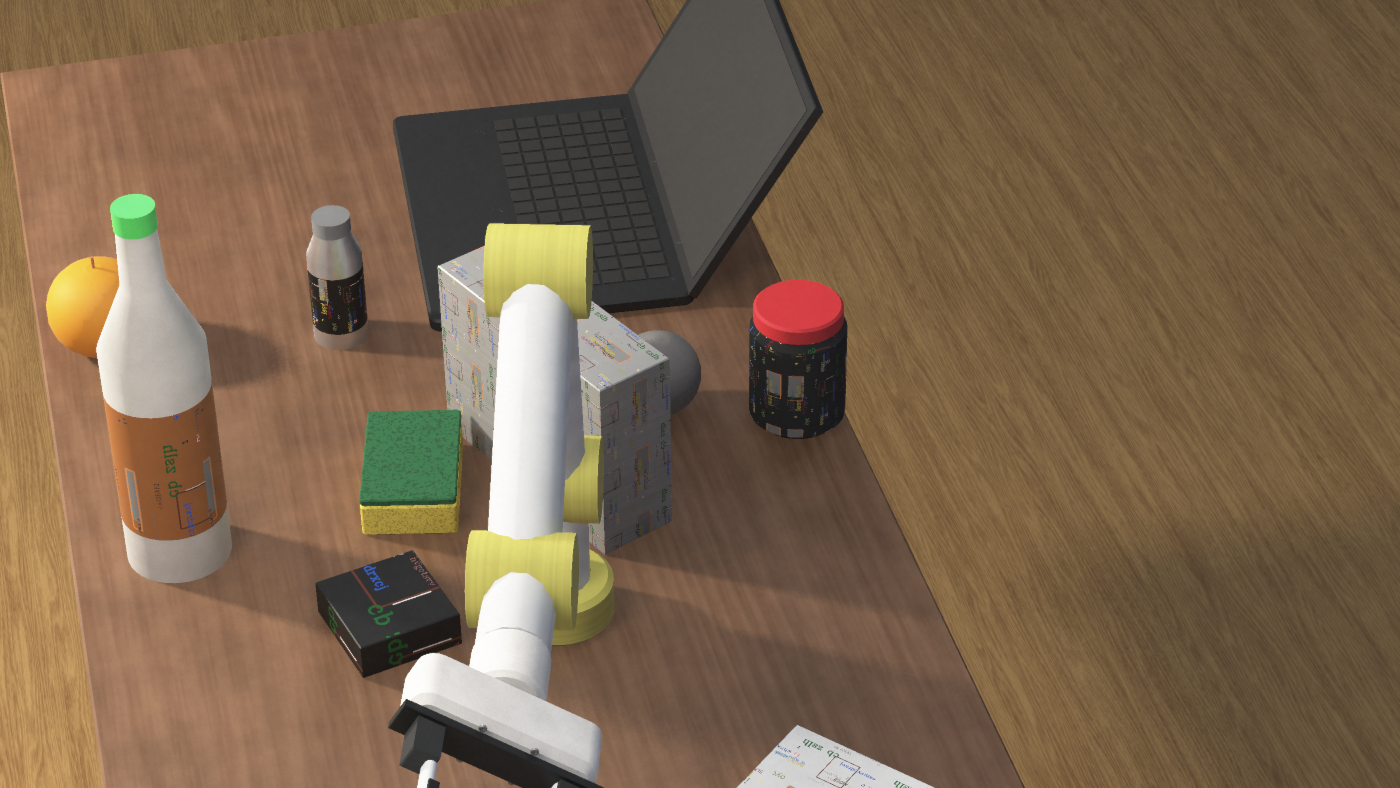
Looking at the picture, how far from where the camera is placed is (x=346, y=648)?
220.7 centimetres

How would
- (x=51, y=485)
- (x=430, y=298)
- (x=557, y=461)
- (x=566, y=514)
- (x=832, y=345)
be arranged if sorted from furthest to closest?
(x=51, y=485), (x=430, y=298), (x=832, y=345), (x=566, y=514), (x=557, y=461)

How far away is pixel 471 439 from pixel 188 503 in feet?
0.830

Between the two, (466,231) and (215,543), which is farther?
(466,231)

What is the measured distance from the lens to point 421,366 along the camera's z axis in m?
2.483

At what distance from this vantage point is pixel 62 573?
3661 millimetres

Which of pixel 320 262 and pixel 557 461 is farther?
pixel 320 262

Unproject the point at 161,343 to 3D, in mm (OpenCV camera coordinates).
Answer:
(-369, -35, 2160)

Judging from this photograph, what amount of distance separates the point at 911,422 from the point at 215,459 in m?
1.748

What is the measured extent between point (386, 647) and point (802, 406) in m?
0.390

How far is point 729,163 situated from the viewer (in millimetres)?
2554

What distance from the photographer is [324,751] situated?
6.996 ft

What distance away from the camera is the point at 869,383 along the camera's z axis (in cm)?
394.5

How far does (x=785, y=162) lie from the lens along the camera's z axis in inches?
97.63

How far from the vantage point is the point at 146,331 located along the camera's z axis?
2.155 m

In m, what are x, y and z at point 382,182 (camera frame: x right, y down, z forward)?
(-0.272, -0.181, 2.696)

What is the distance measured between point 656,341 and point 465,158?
15.25 inches
